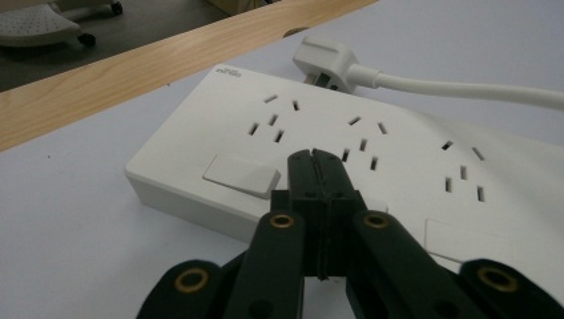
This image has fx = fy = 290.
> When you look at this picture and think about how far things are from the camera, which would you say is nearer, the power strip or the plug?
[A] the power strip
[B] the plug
A
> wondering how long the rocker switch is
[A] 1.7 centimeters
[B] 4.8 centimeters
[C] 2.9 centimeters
C
